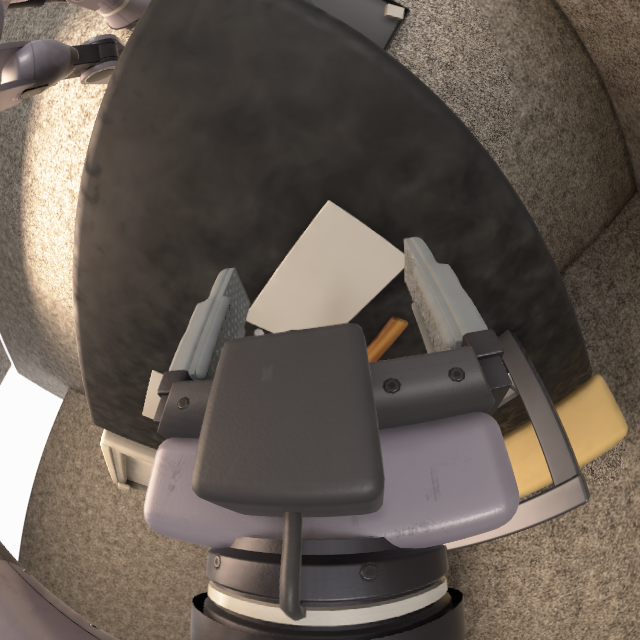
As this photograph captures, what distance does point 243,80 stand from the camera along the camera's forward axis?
0.154 meters

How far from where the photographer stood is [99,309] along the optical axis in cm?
30.6

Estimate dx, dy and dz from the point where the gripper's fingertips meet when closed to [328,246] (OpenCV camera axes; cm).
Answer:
(0.7, -3.8, 8.6)

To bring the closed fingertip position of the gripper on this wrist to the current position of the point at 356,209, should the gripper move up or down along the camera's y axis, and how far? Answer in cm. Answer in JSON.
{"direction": "up", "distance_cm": 7.4}

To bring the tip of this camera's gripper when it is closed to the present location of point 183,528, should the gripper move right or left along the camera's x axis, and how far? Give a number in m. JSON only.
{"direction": "left", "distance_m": 0.033}

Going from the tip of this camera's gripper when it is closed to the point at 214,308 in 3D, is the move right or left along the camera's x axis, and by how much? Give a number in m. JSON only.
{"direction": "left", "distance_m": 0.051}

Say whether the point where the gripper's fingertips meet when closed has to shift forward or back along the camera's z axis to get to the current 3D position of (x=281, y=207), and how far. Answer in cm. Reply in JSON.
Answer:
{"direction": "forward", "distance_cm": 8.0}

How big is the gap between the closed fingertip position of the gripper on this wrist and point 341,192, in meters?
0.114

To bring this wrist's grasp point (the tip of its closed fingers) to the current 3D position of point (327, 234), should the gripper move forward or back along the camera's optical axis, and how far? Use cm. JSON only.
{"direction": "forward", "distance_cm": 7.8}

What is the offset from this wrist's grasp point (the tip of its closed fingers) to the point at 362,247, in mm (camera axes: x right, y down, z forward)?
(38, -38, 88)

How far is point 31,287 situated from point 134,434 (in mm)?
1732

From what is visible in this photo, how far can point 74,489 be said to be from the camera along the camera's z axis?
1.507 m

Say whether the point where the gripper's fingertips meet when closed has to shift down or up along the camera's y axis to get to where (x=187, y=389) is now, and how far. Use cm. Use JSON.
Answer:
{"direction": "down", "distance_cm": 4.9}

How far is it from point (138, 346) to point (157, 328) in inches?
2.60

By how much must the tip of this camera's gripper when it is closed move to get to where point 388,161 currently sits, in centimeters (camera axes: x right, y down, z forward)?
(5.8, -10.9, 5.2)

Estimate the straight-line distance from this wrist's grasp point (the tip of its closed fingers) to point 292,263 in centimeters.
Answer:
10.4

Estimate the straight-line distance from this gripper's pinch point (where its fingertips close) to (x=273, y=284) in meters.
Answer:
0.122

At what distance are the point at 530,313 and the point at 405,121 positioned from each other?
0.334 metres

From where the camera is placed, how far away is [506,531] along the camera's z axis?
0.217m

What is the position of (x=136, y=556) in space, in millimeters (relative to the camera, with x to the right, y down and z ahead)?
(-1681, 2166, 1480)
